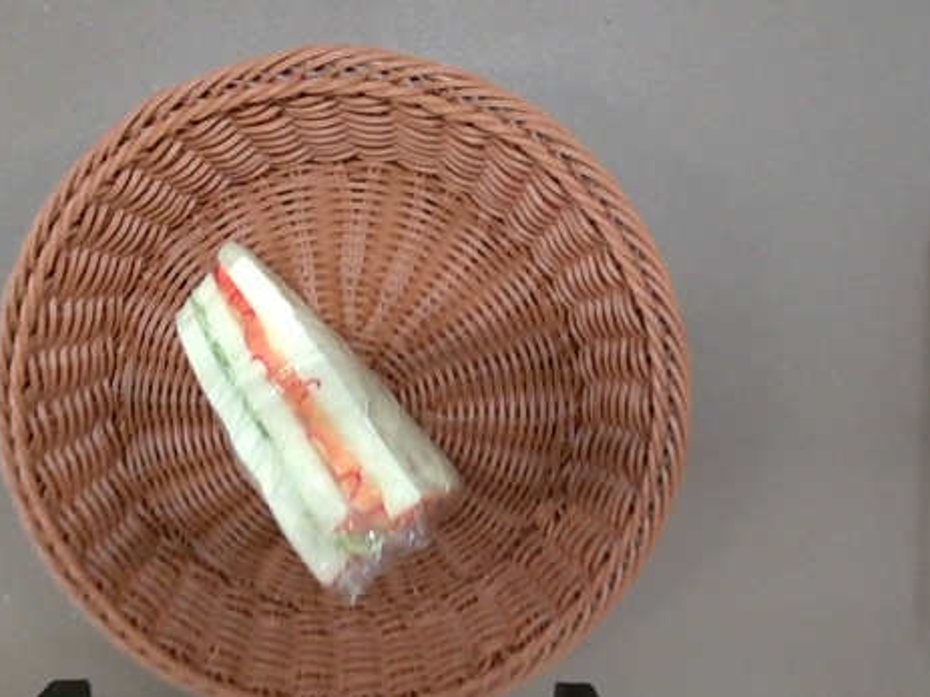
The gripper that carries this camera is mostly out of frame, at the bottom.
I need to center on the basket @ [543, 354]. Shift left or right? right
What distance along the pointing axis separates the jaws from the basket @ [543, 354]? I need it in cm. about 20.8 cm
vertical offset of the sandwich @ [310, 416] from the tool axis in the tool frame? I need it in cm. up: 4.3 cm
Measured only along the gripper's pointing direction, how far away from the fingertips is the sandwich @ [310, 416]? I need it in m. about 0.123 m
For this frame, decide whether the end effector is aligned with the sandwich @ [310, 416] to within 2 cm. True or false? false
